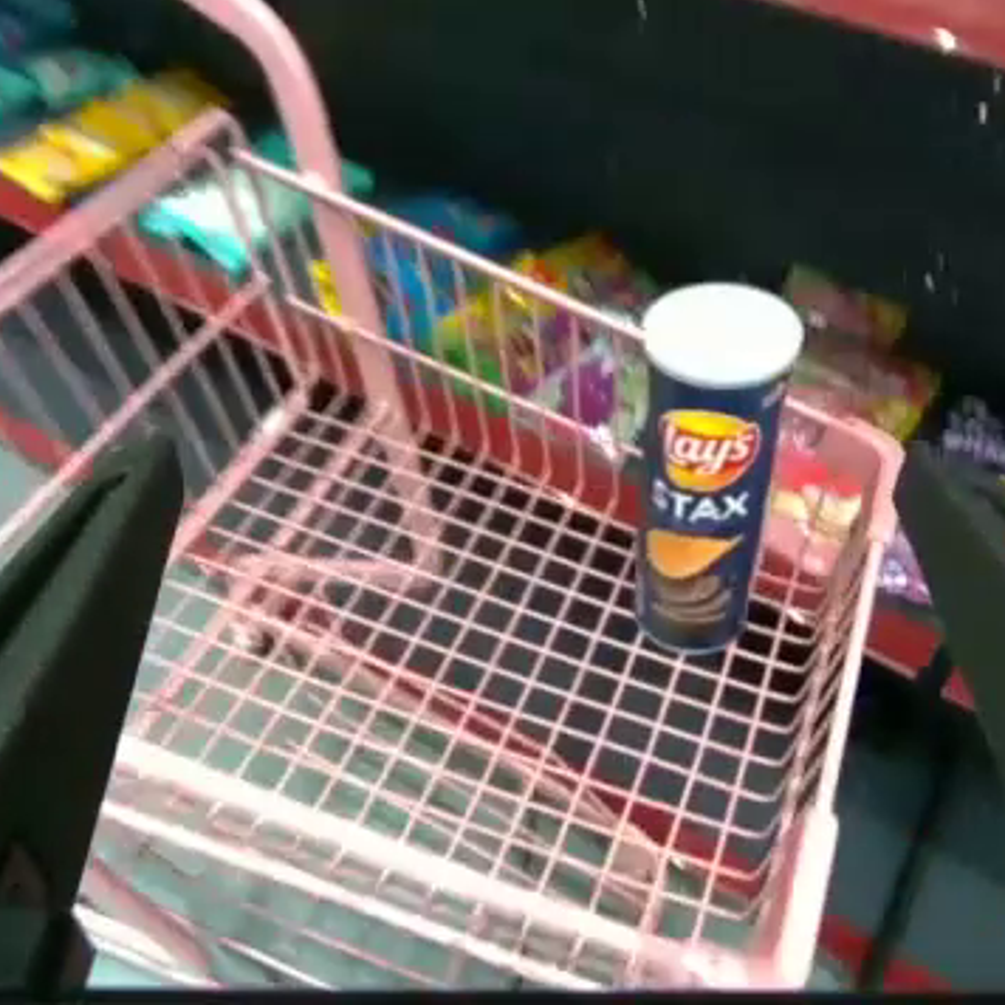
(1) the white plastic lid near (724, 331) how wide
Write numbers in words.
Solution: Sixty-seven millimetres.
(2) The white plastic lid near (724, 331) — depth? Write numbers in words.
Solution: Four hundred two millimetres.
